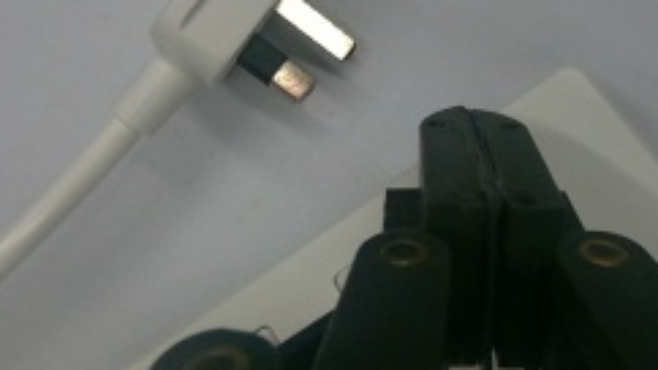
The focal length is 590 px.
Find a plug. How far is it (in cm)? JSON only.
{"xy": [205, 31], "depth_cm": 11.7}
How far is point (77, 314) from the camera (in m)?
0.138
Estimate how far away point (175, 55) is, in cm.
12.1
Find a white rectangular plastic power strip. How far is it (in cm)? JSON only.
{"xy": [629, 199], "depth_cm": 10.8}
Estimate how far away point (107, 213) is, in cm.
14.4
